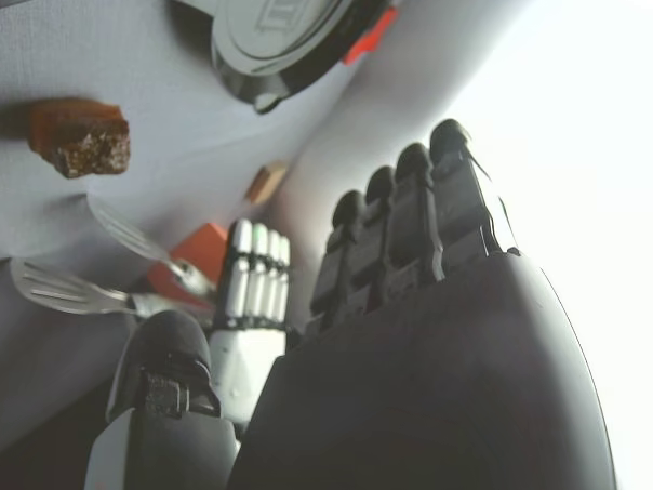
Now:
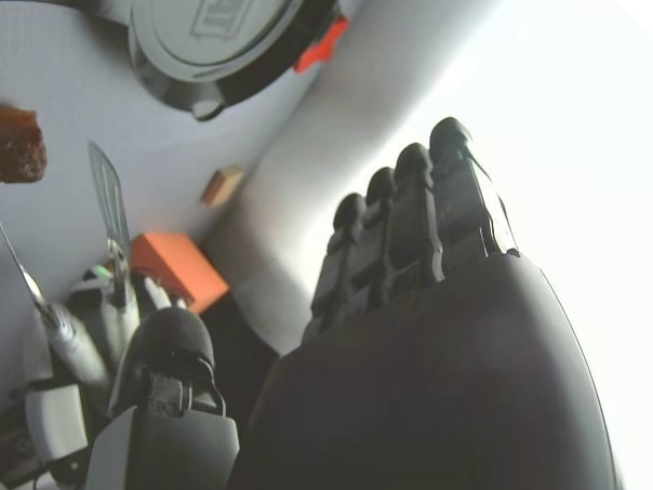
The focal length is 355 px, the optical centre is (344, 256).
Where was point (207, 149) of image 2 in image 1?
[256, 145]
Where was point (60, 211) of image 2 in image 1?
[126, 207]
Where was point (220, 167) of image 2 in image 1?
[265, 163]
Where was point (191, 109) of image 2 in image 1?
[254, 102]
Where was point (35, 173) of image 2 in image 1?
[121, 165]
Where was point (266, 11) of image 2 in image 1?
[324, 2]
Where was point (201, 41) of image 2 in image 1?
[265, 34]
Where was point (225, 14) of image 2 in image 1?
[288, 6]
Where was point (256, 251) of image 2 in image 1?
[296, 247]
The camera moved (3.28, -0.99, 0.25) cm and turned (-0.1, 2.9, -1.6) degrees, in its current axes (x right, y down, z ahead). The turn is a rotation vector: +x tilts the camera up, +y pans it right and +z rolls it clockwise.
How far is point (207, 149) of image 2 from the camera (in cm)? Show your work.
Match in image 1: (256, 145)
Lens distortion: small
With the camera's turn undone = (256, 145) rotated by (0.1, -2.9, 1.6) degrees = (240, 140)
Shift in x = 240 - 207 = 33 px
Pixels from centre = 240 - 344 = -104 px
Depth = (focal length * move right - pixels from centre * move ahead) / shift = (355 * 3.28 - (-104) * 0.25) / 33 = (1164.4 - (-26)) / 33 = 1190.4 / 33 = 36.1 cm
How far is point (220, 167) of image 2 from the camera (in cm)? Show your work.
Match in image 1: (265, 163)
Lens distortion: small
With the camera's turn undone = (265, 163) rotated by (0.1, -2.9, 1.6) degrees = (249, 159)
Shift in x = 249 - 220 = 29 px
Pixels from centre = 249 - 344 = -95 px
Depth = (focal length * move right - pixels from centre * move ahead) / shift = (355 * 3.28 - (-95) * 0.25) / 29 = (1164.4 - (-23.75)) / 29 = 1188.15 / 29 = 41.0 cm
